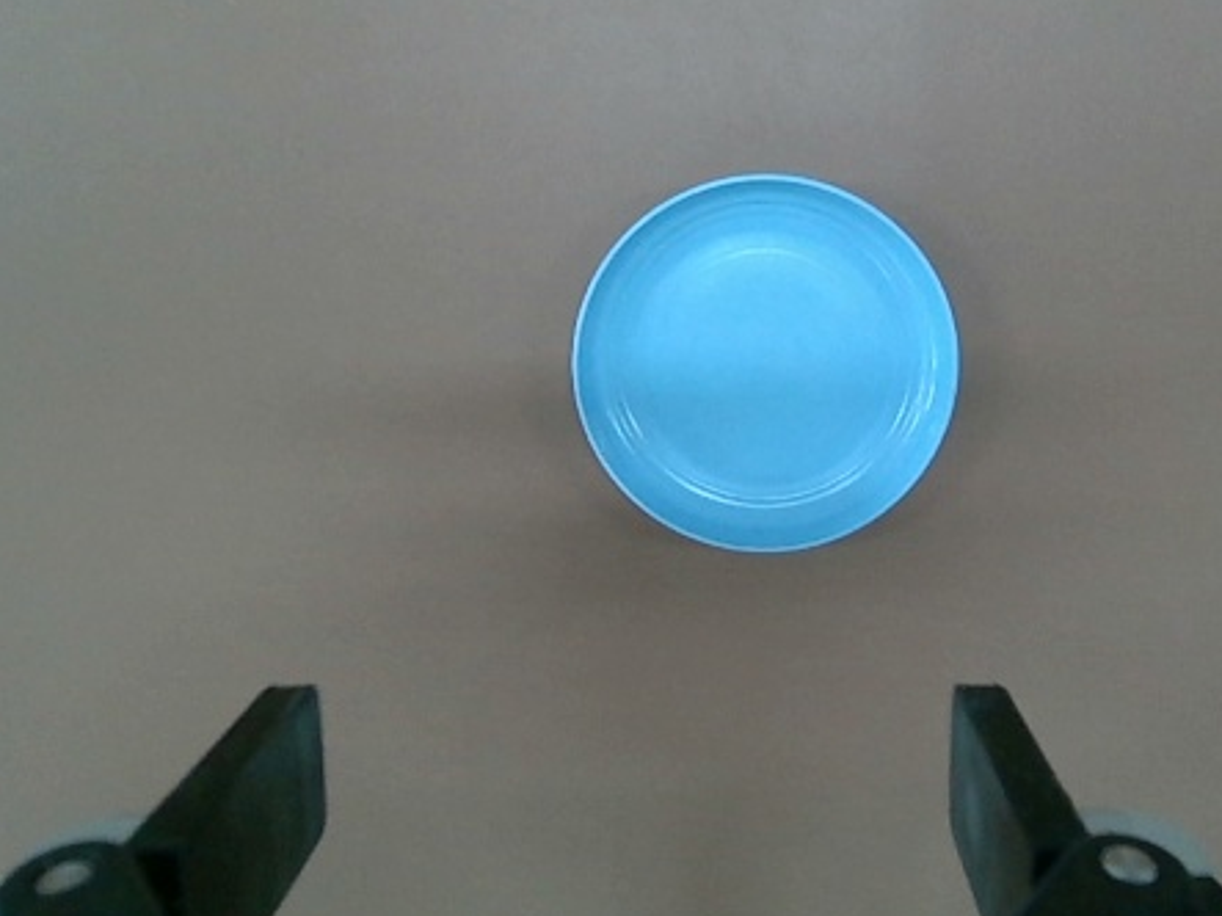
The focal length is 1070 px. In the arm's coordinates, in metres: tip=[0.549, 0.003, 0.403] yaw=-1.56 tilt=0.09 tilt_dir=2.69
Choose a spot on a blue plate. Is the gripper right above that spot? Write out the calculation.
Blue plate: at (768, 354)
Where the gripper would land: (716, 296)
Gap right in the picture ~ 0.027 m
Gap up in the picture ~ -0.031 m
Picture right, in the arm's axes = (cos(yaw), sin(yaw)) = (cos(-1.56), sin(-1.56)) = (0.011, -1.000)
Picture up, in the arm's axes = (-sin(yaw), cos(yaw)) = (1.000, 0.011)
Move = gap right * picture right + gap up * picture up = 0.027 * (0.011, -1.000) + (-0.031) * (1.000, 0.011) = (-0.031, -0.027) m
Goal = tip + move = (0.549, 0.003) + (-0.031, -0.027) = (0.518, -0.024) m
Length of the move = sqrt((-0.031)**2 + (-0.027)**2) = 0.041 m
Lined up (within 0.02 m)? 0.041 >= 0.02, so no
